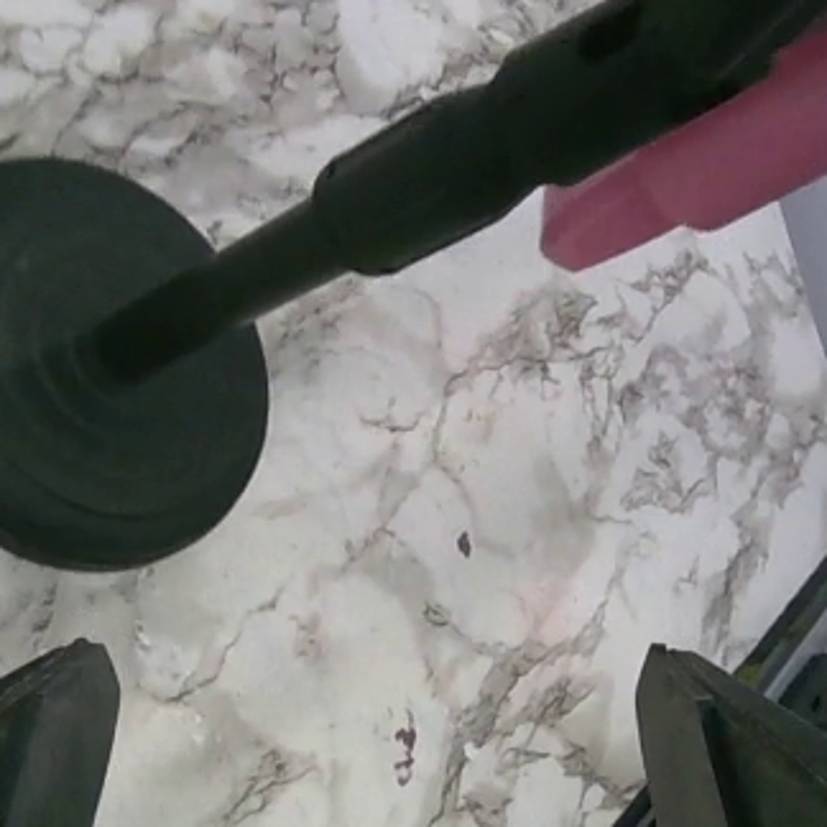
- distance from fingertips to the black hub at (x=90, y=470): 0.14 meters
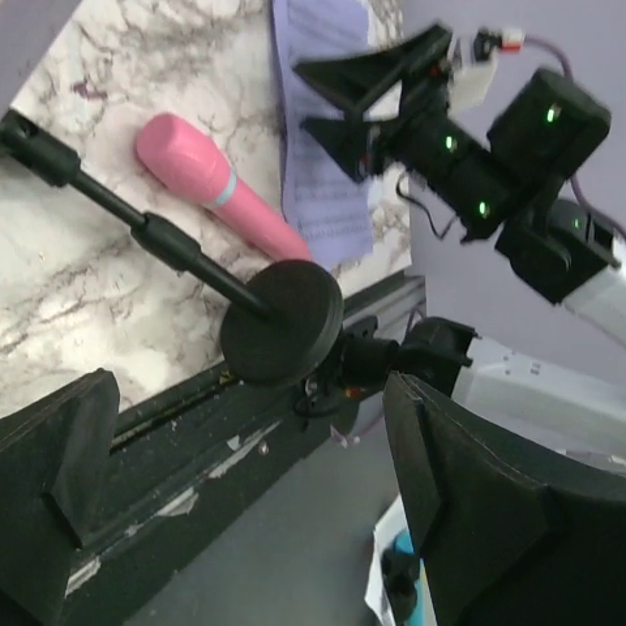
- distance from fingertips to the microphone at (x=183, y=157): 0.23 meters
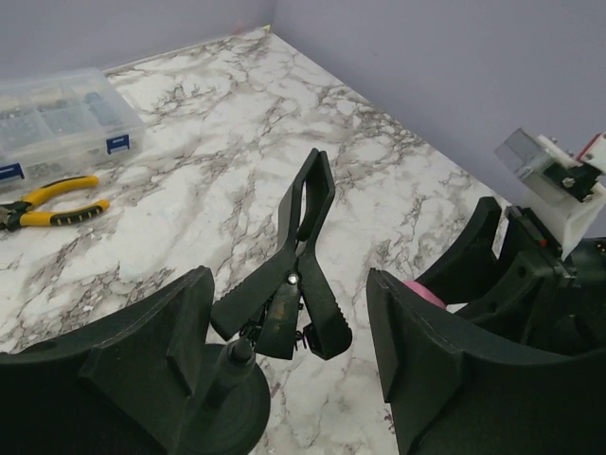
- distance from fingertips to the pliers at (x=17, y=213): 0.38 meters
